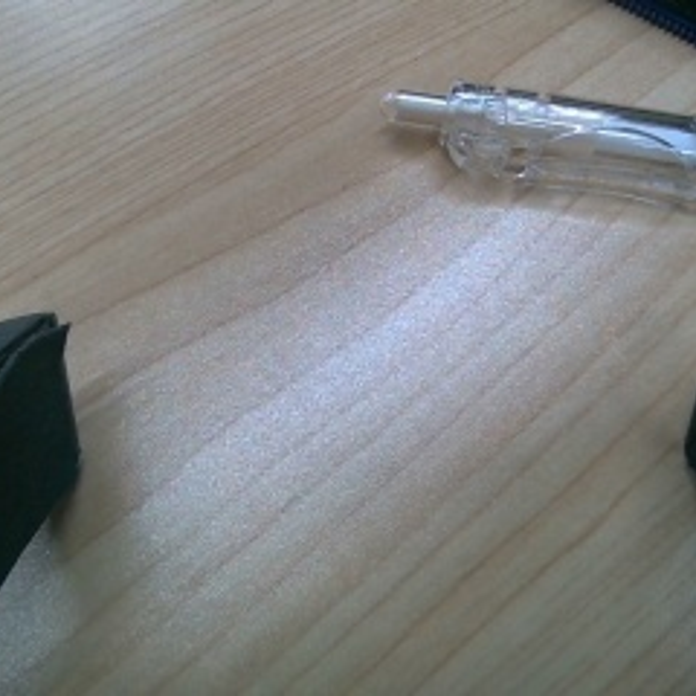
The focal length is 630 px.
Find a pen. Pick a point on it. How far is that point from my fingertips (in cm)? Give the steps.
Where the fingertips would meet: at (398, 359), depth ≈ 11.2 cm
Pen: at (668, 143), depth ≈ 11.0 cm
Ahead = object depth − fingertip depth = 11.0 − 11.2 = -0.2 cm
Right of the fingertips ≈ 4.8 cm
Down from the fingertips ≈ -3.8 cm
Distance = √(ahead² + right² + down²) = √((-0.2)² + 4.8² + (-3.8)²) = 6.1 cm
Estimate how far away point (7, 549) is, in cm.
7.1
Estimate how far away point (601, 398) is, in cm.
10.1
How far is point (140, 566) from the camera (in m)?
0.09
